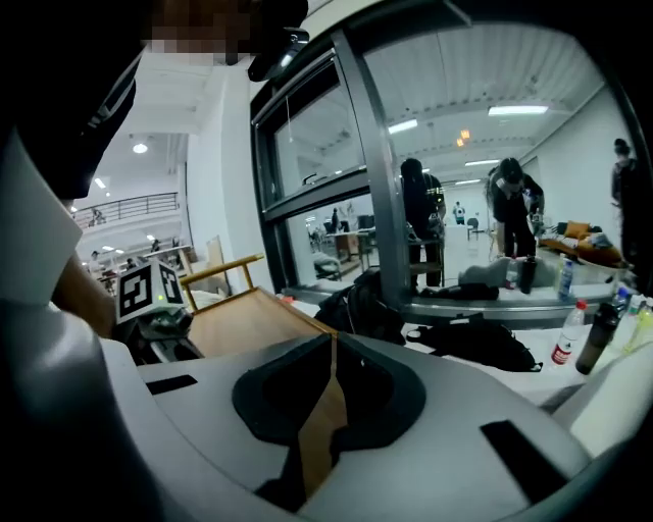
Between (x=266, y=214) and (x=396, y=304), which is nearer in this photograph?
(x=396, y=304)

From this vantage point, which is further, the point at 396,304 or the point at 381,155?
the point at 396,304

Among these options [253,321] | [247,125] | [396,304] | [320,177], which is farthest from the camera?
[247,125]

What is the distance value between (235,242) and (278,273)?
16.38 inches

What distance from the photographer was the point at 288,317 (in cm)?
33.5

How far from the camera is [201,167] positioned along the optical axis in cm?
122.7

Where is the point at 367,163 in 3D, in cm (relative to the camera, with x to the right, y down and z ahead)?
(14.4, -38.0, 53.9)

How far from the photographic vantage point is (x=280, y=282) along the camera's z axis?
1.23m

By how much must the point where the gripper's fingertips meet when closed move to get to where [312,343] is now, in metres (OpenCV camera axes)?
(-0.005, 0.000, -0.015)

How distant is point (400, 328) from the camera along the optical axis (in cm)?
56.5

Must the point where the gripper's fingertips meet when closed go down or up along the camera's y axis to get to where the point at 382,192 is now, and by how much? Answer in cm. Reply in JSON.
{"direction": "up", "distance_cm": 31.1}

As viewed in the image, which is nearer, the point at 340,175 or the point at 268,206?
the point at 340,175

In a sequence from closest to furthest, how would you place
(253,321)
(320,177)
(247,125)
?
(253,321)
(320,177)
(247,125)

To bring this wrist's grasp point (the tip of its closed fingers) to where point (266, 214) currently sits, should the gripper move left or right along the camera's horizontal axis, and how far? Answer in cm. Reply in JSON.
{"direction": "left", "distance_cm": 47.4}

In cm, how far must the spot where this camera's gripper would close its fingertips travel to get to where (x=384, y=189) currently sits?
57.1

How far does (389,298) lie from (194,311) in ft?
2.50

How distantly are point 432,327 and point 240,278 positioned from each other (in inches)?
45.09

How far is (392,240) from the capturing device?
1.848ft

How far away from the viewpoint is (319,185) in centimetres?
72.6

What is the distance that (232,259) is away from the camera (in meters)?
0.98

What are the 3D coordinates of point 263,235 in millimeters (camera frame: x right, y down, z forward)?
(-514, -196, 1119)

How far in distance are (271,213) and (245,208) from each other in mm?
206

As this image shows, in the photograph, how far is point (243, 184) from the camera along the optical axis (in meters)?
0.98

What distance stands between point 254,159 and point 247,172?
0.14m

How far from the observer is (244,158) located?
962mm

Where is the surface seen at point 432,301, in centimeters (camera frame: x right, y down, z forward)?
(50.6, 20.4, 68.1)

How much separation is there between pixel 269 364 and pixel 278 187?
1.33m
